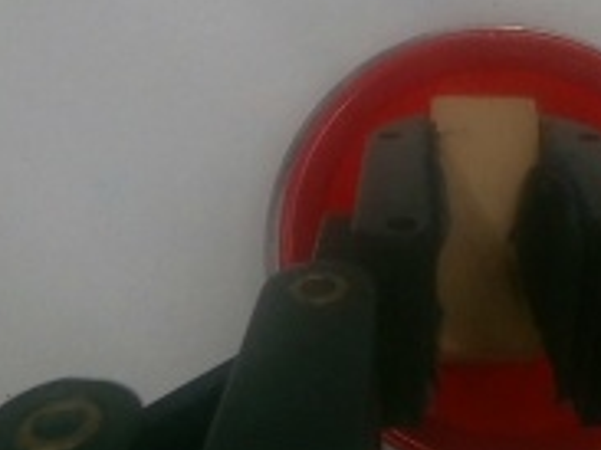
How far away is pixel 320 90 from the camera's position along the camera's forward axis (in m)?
0.139

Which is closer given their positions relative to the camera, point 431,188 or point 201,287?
point 431,188

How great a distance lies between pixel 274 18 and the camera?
144 millimetres

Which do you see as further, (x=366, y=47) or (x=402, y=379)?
(x=366, y=47)

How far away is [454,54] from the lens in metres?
0.124

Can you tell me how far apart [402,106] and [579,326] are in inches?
2.33

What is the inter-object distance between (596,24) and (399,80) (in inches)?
1.85

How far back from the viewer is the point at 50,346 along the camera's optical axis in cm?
13.5

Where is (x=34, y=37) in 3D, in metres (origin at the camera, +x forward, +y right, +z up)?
(0.149, -0.052, 0.037)

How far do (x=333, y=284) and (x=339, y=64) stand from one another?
0.076 m

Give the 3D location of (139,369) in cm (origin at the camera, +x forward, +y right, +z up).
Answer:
(13.2, -2.7, -2.4)

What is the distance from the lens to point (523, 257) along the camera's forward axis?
9.2cm

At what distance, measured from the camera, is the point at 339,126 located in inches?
4.77

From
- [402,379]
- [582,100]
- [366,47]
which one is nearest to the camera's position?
[402,379]

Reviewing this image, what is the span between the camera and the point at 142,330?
0.437ft

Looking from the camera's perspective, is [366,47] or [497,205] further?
[366,47]

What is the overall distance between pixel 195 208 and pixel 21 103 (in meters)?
0.040

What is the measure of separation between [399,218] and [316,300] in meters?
0.014

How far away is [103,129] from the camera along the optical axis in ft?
0.467

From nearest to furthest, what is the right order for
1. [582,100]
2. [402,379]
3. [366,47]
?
[402,379] < [582,100] < [366,47]

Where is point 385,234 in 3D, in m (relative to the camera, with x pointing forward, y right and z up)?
(0.076, 0.009, -0.001)

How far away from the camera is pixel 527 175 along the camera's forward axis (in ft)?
0.308
